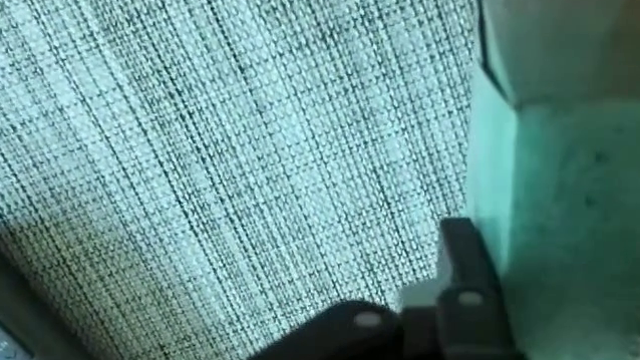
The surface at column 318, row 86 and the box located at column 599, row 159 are 0.140 metres apart.
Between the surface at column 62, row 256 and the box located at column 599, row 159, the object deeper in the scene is the surface at column 62, row 256.
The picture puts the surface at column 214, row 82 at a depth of 0.249 metres.
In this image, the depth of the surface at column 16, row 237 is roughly 0.271 metres.
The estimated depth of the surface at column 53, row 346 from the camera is 0.269 metres.
